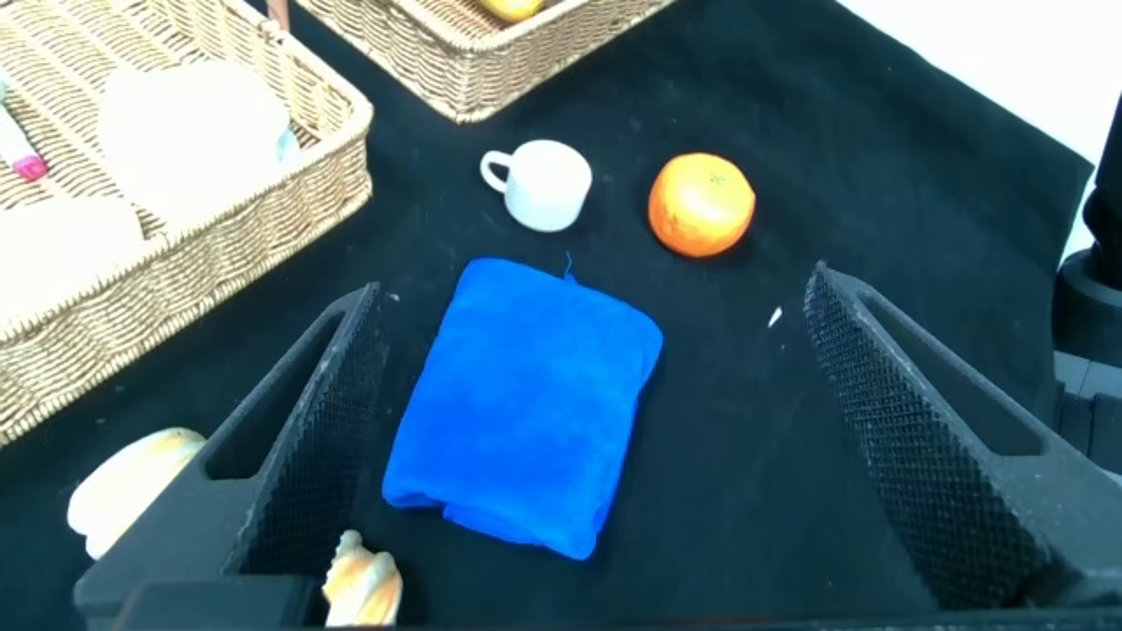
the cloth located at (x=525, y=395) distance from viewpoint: 30 cm
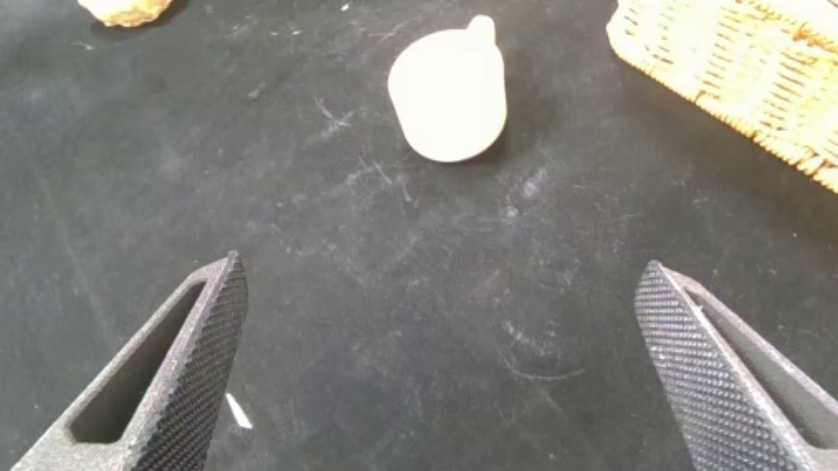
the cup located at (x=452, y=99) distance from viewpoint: 25 cm
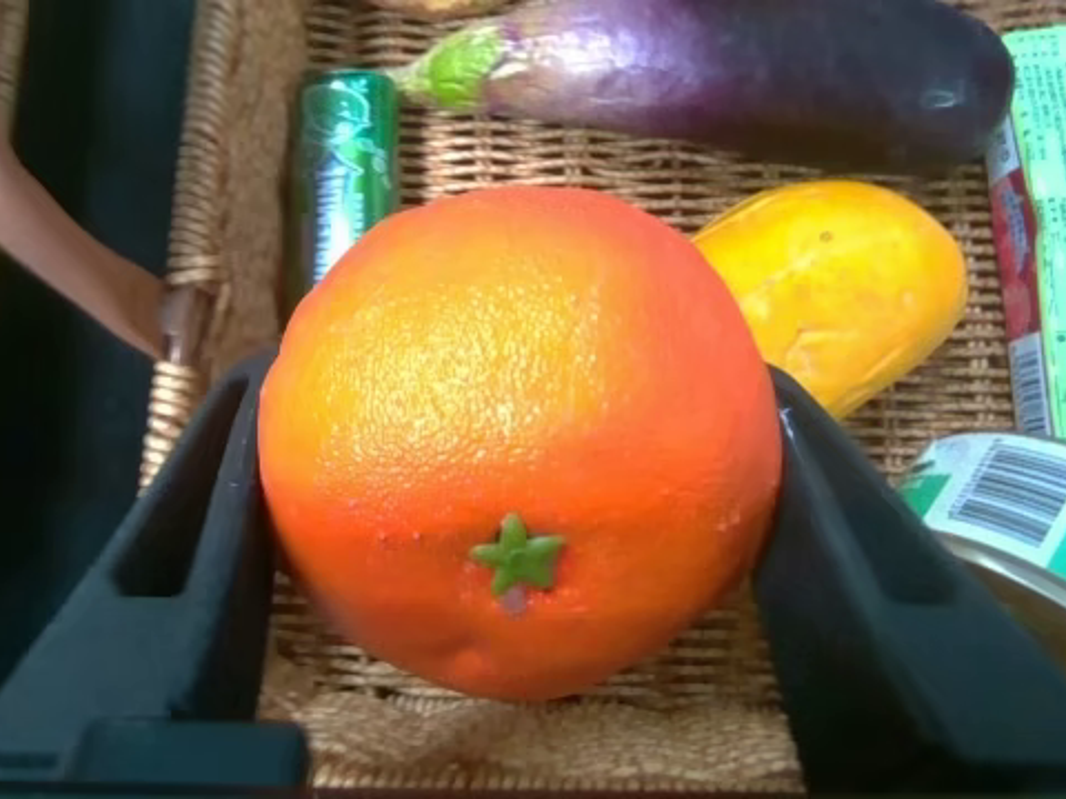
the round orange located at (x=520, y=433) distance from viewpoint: 8 cm
